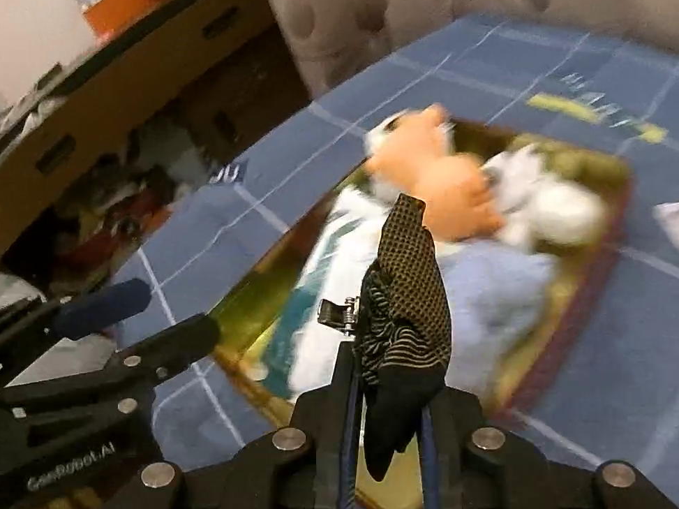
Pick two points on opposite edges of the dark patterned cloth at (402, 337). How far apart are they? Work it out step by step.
Real size ≈ 2.5 cm
Endpoints: (356, 337), (451, 337)
Size in pixels = 451 - 356 = 95 px
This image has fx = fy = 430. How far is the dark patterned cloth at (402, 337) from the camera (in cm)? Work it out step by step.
Depth = focal length × real size / size in pixels = 430 × 2.5 / 95 = 11.3 cm
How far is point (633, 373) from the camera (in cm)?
19.3
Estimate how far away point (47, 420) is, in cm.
9.5
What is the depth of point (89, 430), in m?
0.10
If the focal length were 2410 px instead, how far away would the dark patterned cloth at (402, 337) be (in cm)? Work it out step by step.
Depth = focal length × real size / size in pixels = 2410 × 2.5 / 95 = 63.4 cm
